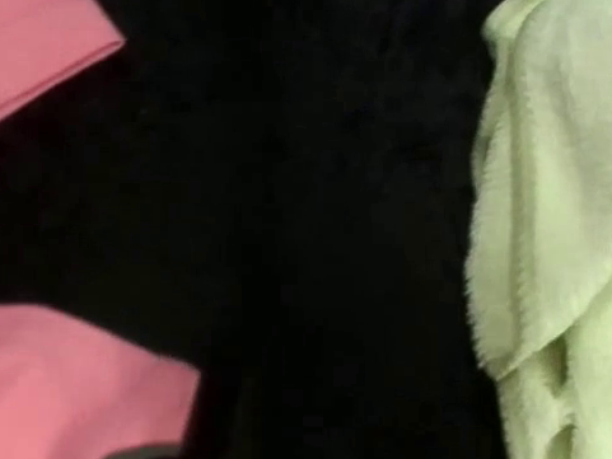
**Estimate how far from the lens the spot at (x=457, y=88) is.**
Depth: 10.1 inches.

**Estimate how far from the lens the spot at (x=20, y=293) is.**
Depth: 9.3 inches.

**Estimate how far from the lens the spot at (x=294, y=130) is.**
Depth: 9.8 inches.

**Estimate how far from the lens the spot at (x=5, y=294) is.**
Depth: 9.3 inches.

